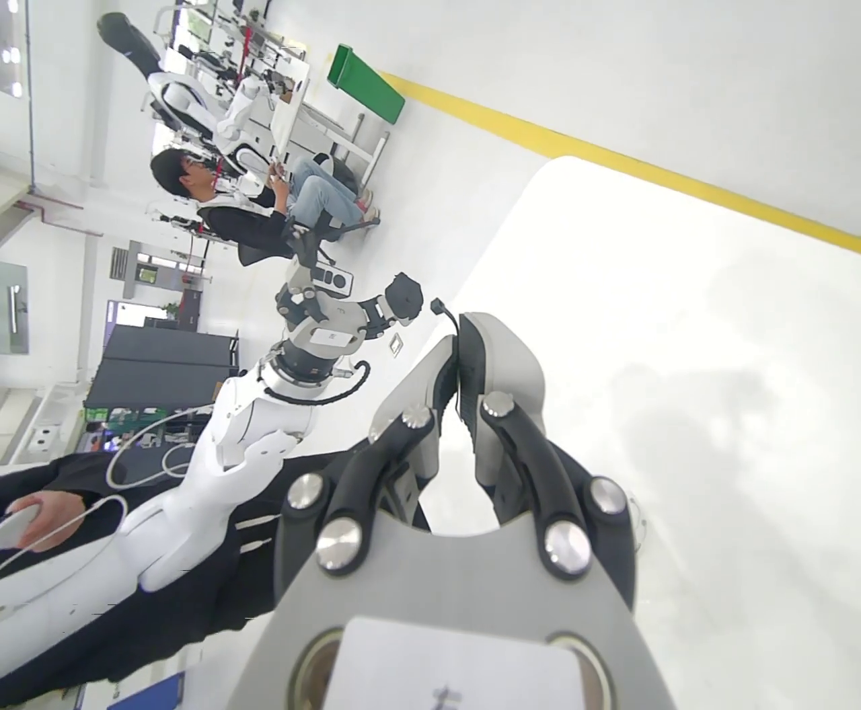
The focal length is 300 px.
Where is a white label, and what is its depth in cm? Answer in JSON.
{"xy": [390, 664], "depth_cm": 4.4}
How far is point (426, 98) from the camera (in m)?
2.02
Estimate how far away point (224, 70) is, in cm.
389.9
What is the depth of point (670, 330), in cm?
31.3
